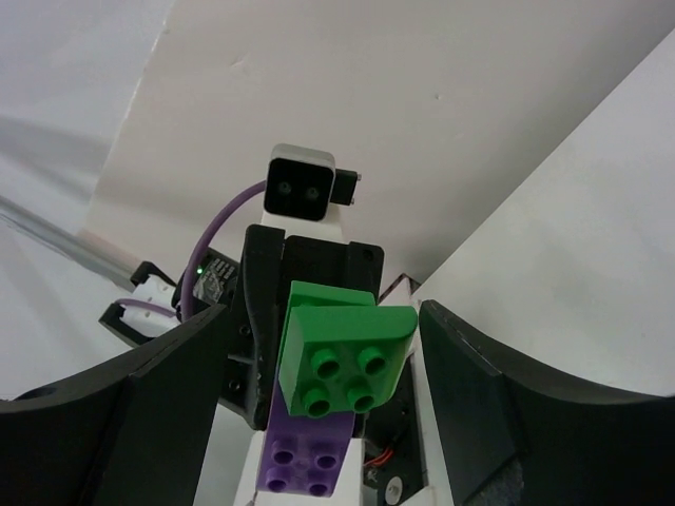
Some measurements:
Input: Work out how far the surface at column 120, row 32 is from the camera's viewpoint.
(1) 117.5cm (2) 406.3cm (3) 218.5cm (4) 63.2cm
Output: 4
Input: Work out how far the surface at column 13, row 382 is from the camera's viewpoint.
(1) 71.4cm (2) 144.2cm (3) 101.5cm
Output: 3
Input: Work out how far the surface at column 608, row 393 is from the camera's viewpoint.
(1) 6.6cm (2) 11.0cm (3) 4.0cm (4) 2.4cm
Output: 1
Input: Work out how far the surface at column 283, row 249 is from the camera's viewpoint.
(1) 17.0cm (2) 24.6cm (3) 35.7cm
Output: 2
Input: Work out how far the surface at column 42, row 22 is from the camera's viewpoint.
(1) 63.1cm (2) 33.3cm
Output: 1
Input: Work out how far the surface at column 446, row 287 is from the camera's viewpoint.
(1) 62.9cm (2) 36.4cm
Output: 1
